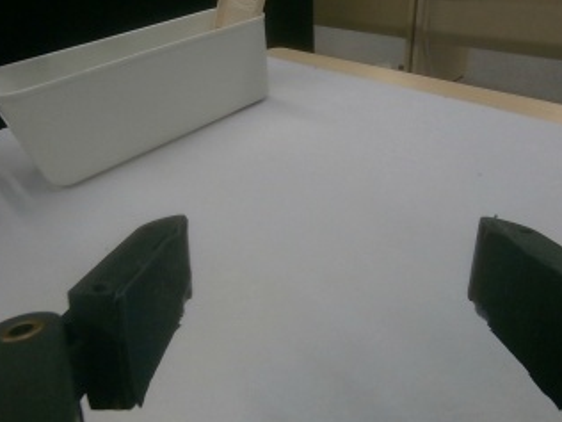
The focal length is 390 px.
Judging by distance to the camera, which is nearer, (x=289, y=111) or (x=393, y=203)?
(x=393, y=203)

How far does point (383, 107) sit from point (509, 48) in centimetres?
123.1

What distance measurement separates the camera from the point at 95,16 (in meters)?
0.771

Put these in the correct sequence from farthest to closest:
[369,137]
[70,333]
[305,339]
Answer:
[369,137] → [305,339] → [70,333]

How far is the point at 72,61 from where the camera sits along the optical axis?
38.1 cm

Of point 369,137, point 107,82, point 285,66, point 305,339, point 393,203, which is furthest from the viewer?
point 285,66

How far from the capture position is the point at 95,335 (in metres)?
0.065

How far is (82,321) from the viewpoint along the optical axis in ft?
0.213

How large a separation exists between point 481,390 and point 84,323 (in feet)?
0.582

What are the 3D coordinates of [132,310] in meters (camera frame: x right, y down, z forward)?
(-0.026, 0.017, 0.068)

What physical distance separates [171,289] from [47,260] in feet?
0.821

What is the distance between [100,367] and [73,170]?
1.075 ft

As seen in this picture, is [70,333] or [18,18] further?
[18,18]

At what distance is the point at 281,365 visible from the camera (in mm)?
198

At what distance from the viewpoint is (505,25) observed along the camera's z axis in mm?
1287

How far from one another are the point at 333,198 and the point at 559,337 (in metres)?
0.235

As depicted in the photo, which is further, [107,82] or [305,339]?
[107,82]

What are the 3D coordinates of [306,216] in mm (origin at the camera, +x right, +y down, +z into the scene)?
(20, 4, 289)

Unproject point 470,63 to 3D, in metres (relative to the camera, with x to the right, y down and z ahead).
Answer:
(0.956, -0.744, 1.906)

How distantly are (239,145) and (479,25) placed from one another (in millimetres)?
1346

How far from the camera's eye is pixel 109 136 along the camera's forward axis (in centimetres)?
35.6

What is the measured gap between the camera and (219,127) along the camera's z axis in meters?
0.425

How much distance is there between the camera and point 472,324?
20.1 cm
